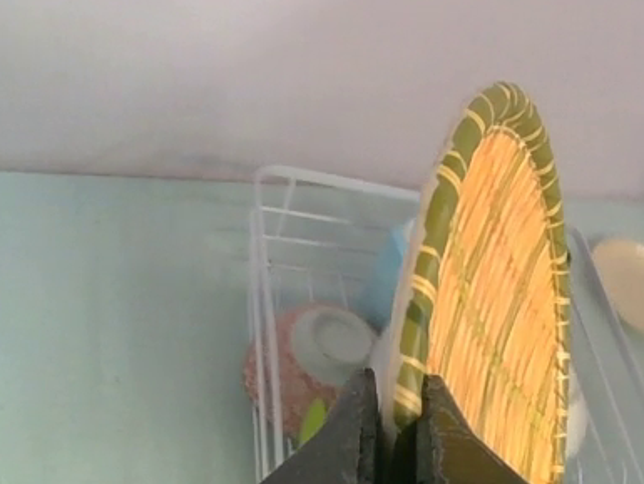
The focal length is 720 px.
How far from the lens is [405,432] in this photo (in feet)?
0.358

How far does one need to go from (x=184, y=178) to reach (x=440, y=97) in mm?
255

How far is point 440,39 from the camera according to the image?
65.0 cm

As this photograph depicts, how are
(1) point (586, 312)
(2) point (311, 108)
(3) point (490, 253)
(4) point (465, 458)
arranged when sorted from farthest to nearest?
(1) point (586, 312) → (2) point (311, 108) → (3) point (490, 253) → (4) point (465, 458)

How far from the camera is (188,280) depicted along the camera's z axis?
2.022 ft

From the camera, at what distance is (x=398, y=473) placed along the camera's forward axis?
0.090 m

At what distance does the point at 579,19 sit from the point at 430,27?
15.4 cm

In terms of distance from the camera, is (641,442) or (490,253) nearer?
(490,253)

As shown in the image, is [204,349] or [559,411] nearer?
[559,411]

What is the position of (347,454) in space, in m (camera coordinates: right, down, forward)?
(0.004, 0.029, 0.096)

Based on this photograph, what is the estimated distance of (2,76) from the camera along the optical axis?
22.51 inches

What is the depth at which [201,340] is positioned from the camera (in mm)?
580

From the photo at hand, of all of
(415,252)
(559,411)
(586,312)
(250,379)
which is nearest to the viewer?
(415,252)

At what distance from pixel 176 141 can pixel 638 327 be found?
517 mm

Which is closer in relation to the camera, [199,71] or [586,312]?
[199,71]

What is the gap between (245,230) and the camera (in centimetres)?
67.7

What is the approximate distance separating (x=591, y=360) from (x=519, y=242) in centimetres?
55.2

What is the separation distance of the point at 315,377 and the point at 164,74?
10.94 inches

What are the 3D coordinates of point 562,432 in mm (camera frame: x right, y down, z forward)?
(87, 69, 247)

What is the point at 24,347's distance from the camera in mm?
531

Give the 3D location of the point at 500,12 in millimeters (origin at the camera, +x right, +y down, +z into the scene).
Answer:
(161, -203, 643)

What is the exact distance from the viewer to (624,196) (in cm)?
92.7

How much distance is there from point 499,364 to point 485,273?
0.030 m
